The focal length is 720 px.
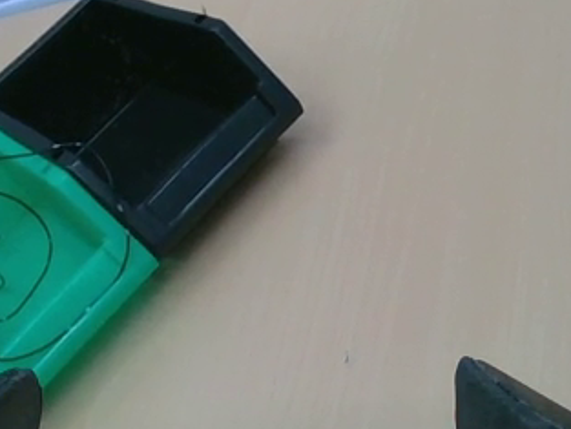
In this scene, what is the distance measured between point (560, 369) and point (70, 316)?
23.3 cm

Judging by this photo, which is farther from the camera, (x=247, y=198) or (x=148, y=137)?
(x=148, y=137)

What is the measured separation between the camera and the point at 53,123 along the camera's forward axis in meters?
0.493

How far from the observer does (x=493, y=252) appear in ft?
1.106

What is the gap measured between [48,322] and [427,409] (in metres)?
0.192

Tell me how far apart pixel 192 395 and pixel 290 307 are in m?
0.066

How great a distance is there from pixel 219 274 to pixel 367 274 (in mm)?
85

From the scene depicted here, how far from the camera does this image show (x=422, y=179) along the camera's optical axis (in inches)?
15.09

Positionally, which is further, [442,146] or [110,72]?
[110,72]

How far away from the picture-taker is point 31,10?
70.8 cm

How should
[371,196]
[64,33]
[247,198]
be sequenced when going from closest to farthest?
[371,196] → [247,198] → [64,33]

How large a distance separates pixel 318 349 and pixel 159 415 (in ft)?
0.283

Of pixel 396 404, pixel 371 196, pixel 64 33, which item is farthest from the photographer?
pixel 64 33

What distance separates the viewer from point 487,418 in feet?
0.407

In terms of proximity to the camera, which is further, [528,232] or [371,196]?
[371,196]

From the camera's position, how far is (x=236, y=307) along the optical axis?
0.374 metres

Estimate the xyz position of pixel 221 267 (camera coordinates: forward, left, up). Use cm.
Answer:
(39.7, 3.5, -3.0)

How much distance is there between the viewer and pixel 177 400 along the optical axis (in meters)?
0.351

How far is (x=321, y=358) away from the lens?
1.099 feet

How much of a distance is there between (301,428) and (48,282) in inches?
8.08

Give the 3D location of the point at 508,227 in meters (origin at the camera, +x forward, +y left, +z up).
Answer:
(0.343, -0.105, -0.007)

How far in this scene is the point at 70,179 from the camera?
370 millimetres

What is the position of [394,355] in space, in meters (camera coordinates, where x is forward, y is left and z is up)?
(0.322, -0.049, -0.064)
